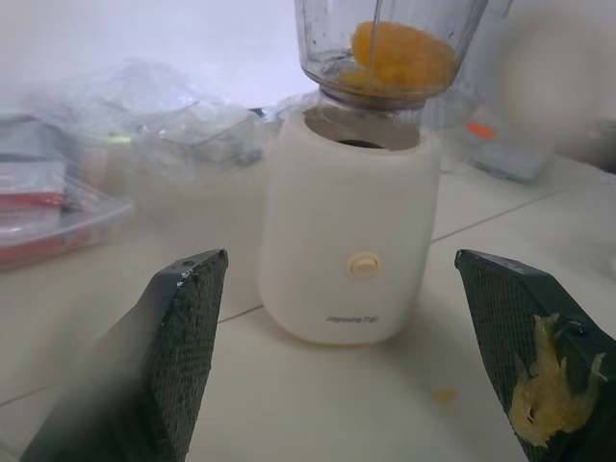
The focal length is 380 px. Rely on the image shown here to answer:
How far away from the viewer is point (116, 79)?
1.709 feet

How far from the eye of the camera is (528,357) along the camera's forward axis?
71 millimetres

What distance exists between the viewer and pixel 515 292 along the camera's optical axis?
76 millimetres

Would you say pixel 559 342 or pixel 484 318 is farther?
pixel 484 318

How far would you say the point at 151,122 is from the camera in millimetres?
488

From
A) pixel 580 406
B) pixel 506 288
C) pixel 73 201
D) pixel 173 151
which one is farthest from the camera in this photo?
pixel 173 151

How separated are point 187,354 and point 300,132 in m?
0.198

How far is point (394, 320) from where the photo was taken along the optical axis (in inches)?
11.50

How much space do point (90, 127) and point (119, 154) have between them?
4.4 centimetres

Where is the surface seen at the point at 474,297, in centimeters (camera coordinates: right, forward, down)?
(4.3, 9.5, 1.6)

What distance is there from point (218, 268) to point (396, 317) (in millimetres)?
220

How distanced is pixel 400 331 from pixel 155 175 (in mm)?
345

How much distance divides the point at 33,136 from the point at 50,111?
52 mm

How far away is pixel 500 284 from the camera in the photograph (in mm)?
83

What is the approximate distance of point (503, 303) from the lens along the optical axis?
81 millimetres

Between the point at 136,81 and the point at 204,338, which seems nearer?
the point at 204,338

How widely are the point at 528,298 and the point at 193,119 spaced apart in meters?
0.514

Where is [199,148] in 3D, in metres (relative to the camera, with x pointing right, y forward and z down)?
(-0.140, 0.505, -0.114)

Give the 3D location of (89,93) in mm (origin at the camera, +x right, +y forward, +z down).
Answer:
(-277, 487, -182)

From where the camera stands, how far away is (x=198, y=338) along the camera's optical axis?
0.258 ft

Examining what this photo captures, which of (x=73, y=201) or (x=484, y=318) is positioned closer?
(x=484, y=318)

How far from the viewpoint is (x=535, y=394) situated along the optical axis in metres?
0.068

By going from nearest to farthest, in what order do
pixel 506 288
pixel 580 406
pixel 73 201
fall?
pixel 580 406, pixel 506 288, pixel 73 201
